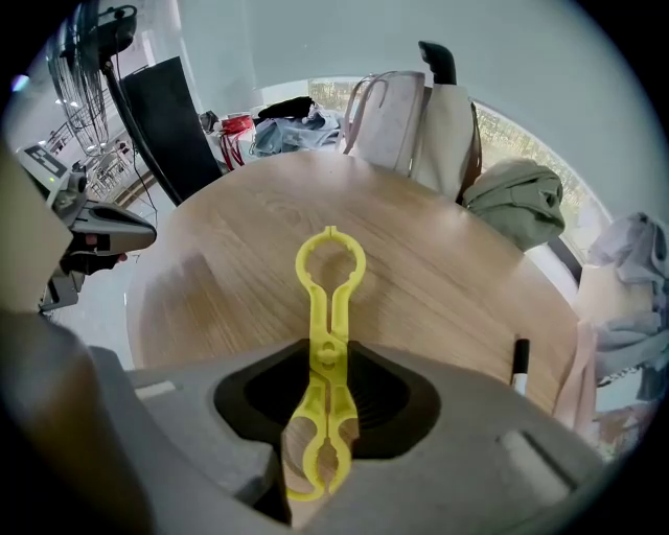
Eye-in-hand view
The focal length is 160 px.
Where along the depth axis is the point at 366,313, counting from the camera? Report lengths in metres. 0.133
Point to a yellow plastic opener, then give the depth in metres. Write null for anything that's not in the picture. 325,346, 0.103 meters
